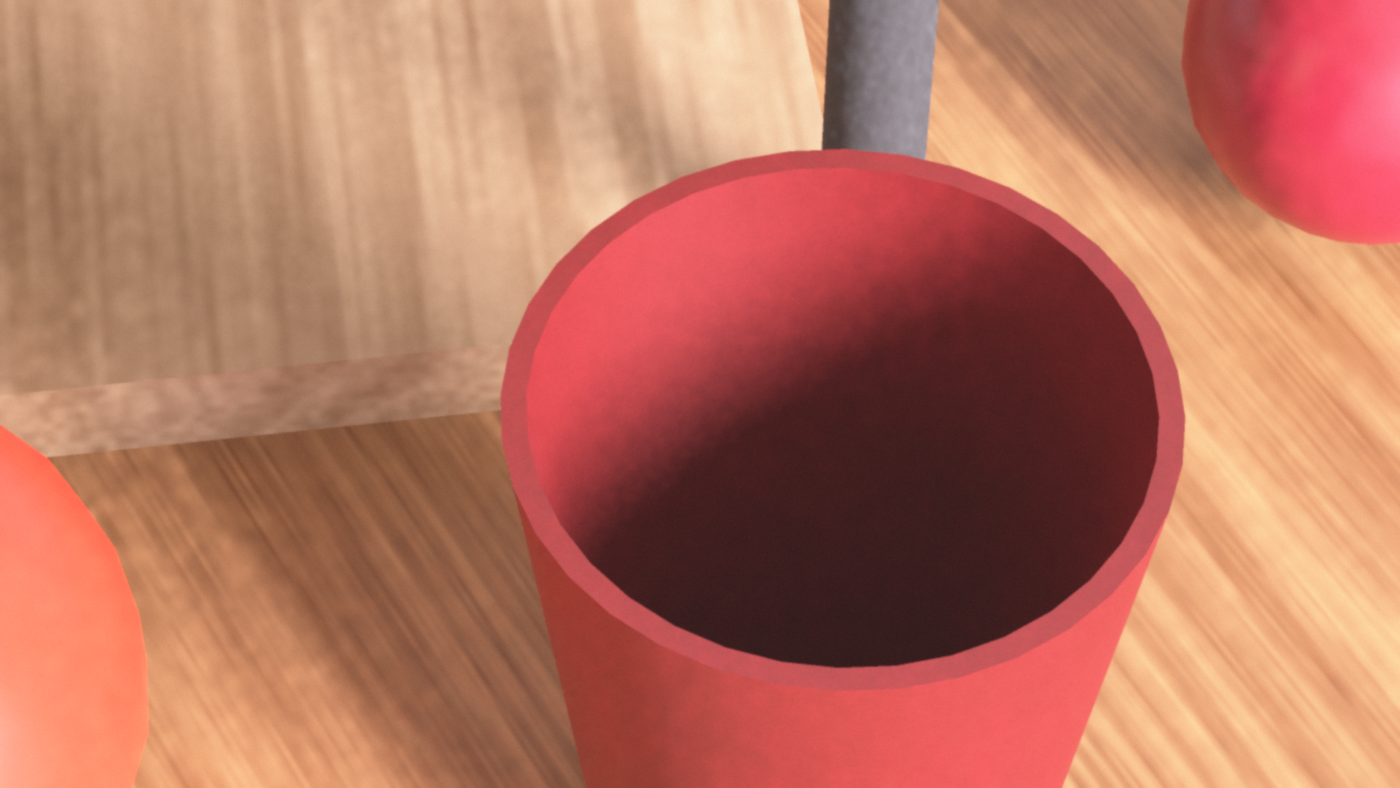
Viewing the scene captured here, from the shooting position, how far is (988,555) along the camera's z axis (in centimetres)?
52.0

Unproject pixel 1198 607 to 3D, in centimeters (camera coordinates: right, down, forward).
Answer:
(7.0, 3.0, 56.8)

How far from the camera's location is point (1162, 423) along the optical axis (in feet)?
1.515

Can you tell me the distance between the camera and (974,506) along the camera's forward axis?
517mm

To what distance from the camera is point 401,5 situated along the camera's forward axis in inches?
24.29

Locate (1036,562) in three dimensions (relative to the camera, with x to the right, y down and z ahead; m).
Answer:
(0.043, 0.021, 0.511)

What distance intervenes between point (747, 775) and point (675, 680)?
0.019 metres

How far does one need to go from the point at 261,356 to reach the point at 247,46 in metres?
0.060

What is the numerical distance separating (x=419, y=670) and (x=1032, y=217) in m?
0.126

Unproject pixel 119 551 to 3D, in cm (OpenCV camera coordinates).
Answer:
(-8.2, 2.2, 57.2)

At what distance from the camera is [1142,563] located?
45.2cm

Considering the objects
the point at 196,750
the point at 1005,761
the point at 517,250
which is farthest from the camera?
the point at 517,250

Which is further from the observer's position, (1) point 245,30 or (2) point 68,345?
(1) point 245,30

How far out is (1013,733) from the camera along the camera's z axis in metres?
0.460

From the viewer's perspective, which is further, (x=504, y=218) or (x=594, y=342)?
(x=504, y=218)

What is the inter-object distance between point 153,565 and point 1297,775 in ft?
0.533

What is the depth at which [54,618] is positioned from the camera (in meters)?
0.488

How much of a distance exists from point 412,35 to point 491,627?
10.1cm

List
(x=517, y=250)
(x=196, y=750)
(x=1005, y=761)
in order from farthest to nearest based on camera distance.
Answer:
(x=517, y=250) > (x=196, y=750) > (x=1005, y=761)

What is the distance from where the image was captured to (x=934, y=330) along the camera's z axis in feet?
1.643

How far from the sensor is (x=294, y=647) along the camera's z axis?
562 mm

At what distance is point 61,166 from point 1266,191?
0.177 metres
